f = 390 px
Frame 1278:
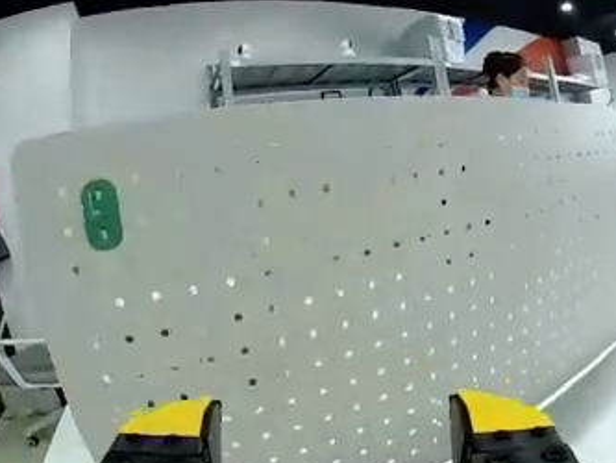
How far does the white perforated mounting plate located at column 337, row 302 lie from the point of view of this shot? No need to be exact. 286 millimeters
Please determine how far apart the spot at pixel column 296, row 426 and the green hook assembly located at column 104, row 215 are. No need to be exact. 212 millimeters
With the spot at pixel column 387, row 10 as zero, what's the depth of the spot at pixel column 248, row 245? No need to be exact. -2739 millimeters
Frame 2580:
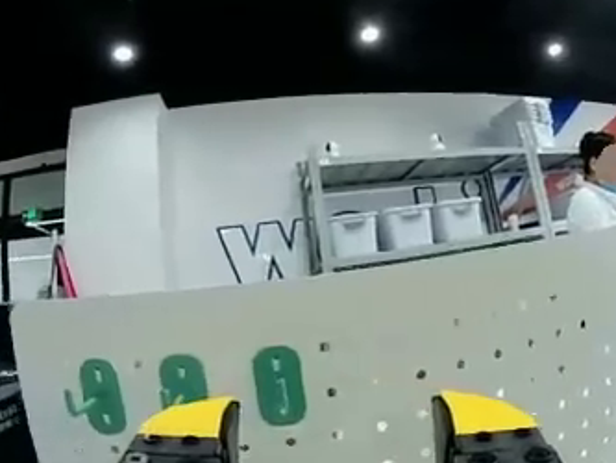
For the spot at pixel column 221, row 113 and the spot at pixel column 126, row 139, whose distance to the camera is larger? the spot at pixel column 221, row 113
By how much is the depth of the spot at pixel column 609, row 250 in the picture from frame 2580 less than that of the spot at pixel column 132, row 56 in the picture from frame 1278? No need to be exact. 2139 millimeters
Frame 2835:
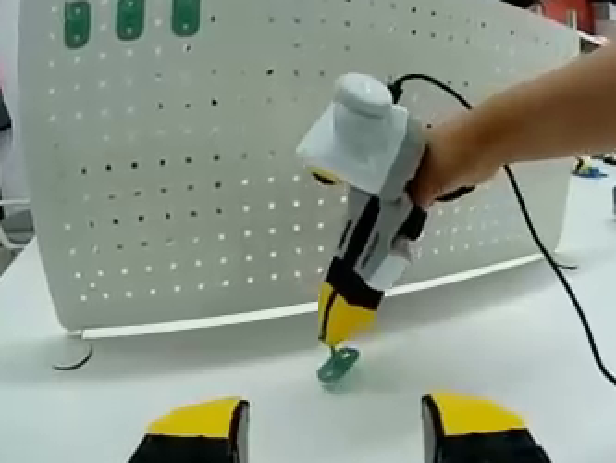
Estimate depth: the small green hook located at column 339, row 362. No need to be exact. 332 millimeters
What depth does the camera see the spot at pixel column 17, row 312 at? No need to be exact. 396 millimeters
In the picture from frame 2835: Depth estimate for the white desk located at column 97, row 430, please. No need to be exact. 251 millimeters
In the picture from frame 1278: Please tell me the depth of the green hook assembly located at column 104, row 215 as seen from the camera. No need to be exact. 228 millimeters
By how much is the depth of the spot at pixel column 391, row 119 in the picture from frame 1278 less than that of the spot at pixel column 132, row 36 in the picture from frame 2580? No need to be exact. 2104 millimeters
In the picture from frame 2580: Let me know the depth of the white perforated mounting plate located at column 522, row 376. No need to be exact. 208 millimeters
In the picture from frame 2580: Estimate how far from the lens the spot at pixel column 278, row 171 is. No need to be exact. 2751 millimeters
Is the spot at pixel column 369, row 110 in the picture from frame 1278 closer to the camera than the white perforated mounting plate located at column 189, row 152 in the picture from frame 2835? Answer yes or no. yes
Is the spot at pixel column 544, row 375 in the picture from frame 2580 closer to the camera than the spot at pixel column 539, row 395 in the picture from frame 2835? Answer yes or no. yes
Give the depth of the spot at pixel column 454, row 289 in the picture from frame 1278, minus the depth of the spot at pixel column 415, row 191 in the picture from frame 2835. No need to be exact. 54 millimeters
